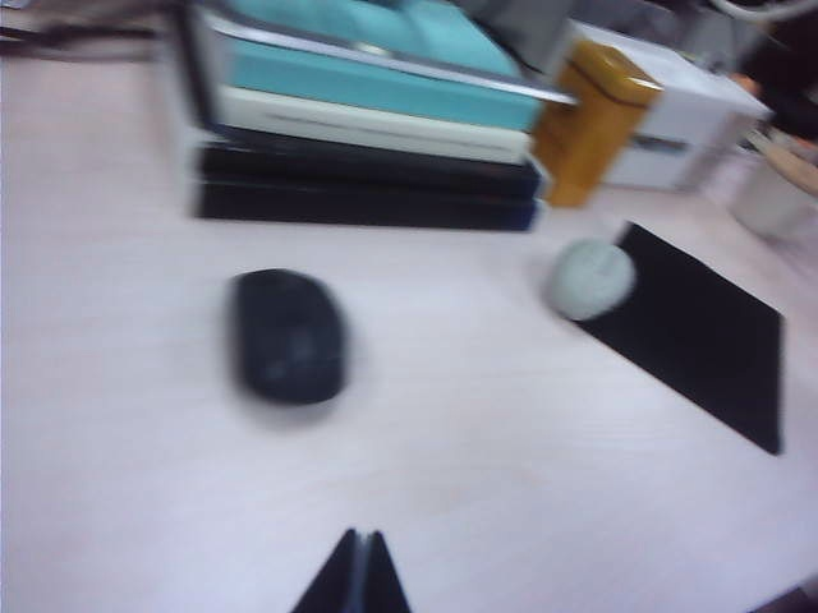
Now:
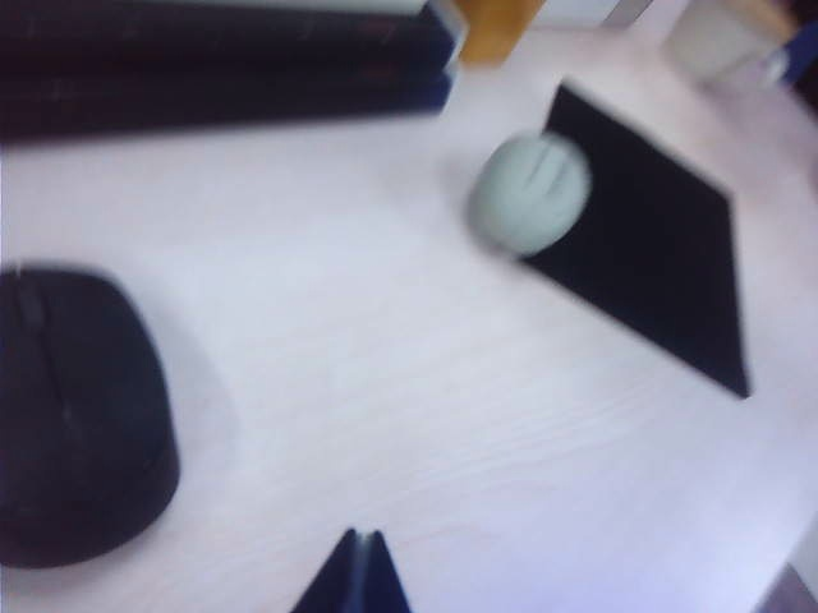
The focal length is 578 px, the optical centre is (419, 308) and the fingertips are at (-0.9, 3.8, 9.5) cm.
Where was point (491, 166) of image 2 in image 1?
[560, 258]
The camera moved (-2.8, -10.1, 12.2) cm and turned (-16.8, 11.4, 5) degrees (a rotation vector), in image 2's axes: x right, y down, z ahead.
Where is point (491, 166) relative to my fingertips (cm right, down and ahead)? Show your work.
Same point in image 1: (560, 258)
Lens distortion: small
Corrected for the turn = (560, 258) rotated by (16.8, -11.4, -5) degrees = (435, 73)
Shift in y = 73 - 166 = -93 px
Pixels from centre = 73 - 308 = -235 px
Depth = (focal length × move down - pixels from centre × move ahead) / shift = (578 × (-10.1) - (-235) × 12.2) / (-93) = (-5837.8 - (-2867)) / (-93) = -2970.8 / (-93) = 31.9 cm
Right of the camera = (x - centre x) × depth / focal length = (491 - 419) × 31.9 / 578 = 4.0 cm
Down from the camera = (y - centre y) × depth / focal length = (166 - 308) × 31.9 / 578 = -7.8 cm
Offset = (right, down, depth) - fingertips = (4.0, -7.8, 31.9) - (-0.9, 3.8, 9.5) = (4.9, -11.6, 22.4) cm
Between the fingers? no
